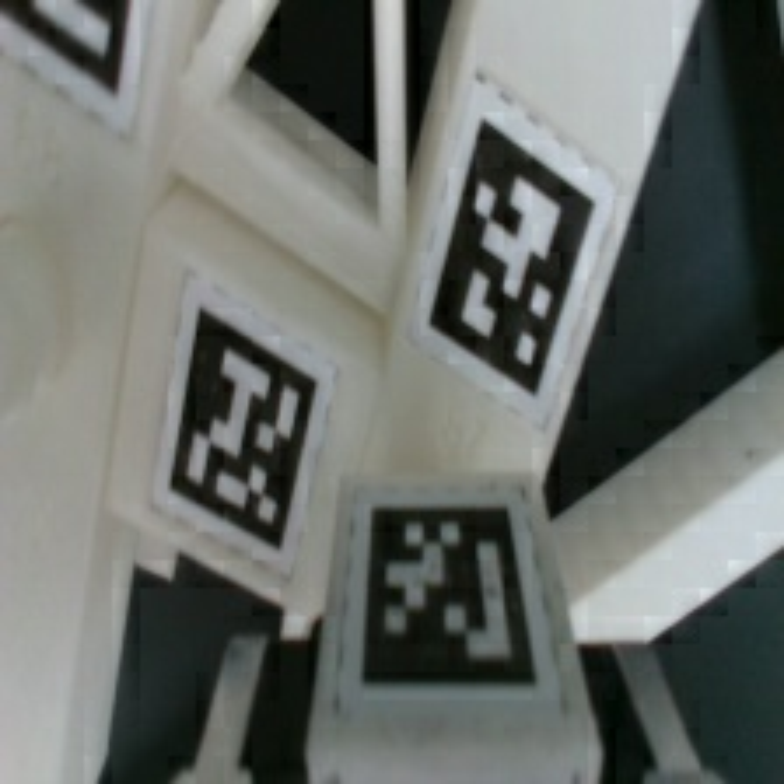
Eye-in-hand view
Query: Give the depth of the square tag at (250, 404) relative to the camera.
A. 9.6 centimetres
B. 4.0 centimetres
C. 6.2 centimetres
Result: A
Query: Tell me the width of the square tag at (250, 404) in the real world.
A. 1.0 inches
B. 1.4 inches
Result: A
